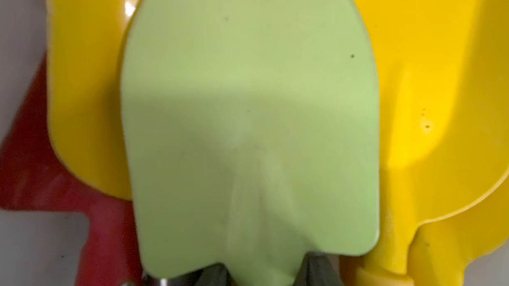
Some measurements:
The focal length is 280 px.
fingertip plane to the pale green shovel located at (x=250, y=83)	1.0 centimeters.
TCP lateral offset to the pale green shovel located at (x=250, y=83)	Left: 0.4 centimeters.
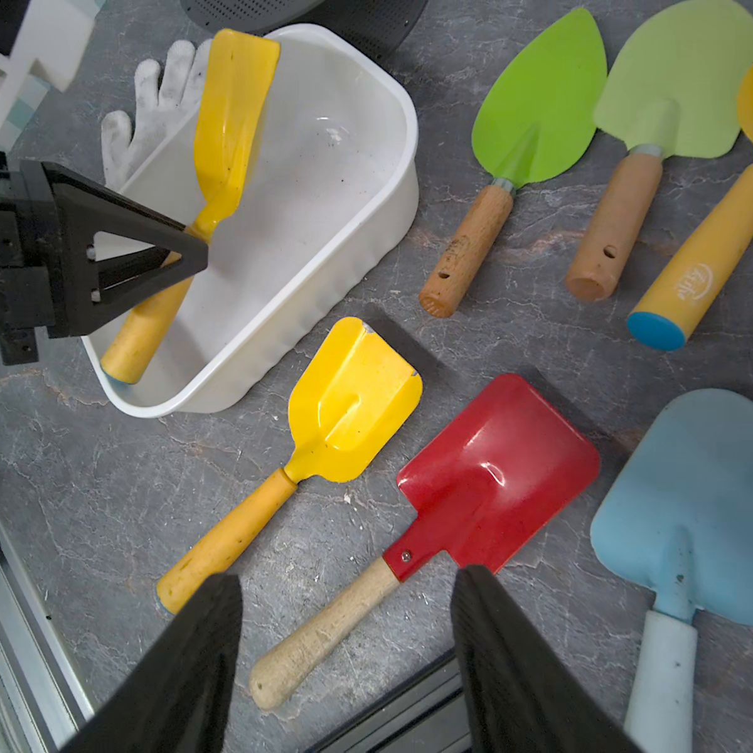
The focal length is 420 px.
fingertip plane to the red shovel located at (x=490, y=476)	12.0 centimeters.
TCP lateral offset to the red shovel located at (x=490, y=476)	Right: 7.8 centimeters.
